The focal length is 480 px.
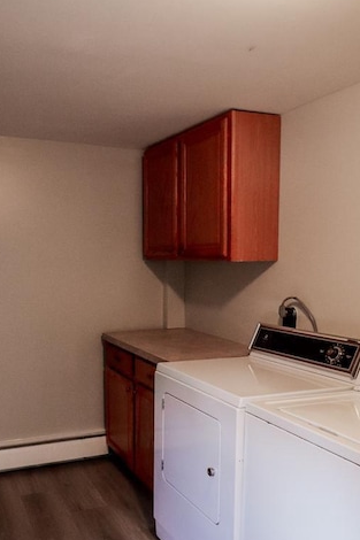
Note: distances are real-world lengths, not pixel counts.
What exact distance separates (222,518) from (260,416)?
50 centimetres

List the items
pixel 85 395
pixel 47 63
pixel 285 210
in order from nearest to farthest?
pixel 47 63 < pixel 285 210 < pixel 85 395

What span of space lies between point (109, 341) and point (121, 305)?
0.35 m

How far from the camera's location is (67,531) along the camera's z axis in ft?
7.90

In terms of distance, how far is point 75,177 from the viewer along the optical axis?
3.30 meters

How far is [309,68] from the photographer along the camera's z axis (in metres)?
2.16

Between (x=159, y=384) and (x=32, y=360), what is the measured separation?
3.94 ft

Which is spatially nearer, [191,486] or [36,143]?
[191,486]

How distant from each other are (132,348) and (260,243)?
0.96 metres

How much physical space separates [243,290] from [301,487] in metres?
1.67

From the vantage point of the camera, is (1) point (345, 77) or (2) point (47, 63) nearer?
(2) point (47, 63)

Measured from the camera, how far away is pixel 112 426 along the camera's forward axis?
3.28 meters

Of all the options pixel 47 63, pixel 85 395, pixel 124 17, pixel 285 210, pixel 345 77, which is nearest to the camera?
pixel 124 17

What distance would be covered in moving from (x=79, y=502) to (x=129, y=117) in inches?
89.2

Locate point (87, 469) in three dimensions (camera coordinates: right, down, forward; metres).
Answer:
(-0.65, 1.40, 3.19)

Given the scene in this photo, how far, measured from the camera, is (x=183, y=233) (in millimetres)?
3046

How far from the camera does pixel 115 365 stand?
10.5 ft

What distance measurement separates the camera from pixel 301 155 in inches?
105

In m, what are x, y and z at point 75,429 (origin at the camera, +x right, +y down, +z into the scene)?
(-0.77, 1.16, 3.32)

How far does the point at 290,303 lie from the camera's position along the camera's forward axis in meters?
2.73

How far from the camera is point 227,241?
2.67 m

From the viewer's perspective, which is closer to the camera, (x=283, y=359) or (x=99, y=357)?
(x=283, y=359)

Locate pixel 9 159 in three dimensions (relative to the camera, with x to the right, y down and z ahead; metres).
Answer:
(-1.13, -0.72, 3.06)
